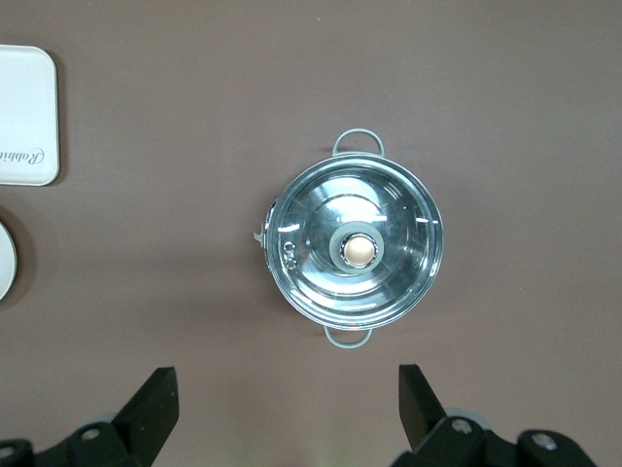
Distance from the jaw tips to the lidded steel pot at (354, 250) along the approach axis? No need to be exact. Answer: 31 centimetres.
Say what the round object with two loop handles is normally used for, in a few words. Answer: Cooking food
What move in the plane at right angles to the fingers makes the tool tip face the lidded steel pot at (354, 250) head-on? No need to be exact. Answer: Right by 6 centimetres, up by 0 centimetres.
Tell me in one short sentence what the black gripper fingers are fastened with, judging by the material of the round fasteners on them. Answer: The fasteners seem to be made of metal.
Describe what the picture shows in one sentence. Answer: A shiny pot with a lid sits on a plain brownish surface, with two white objects partly visible at the left edge and black gripper fingers at the bottom.
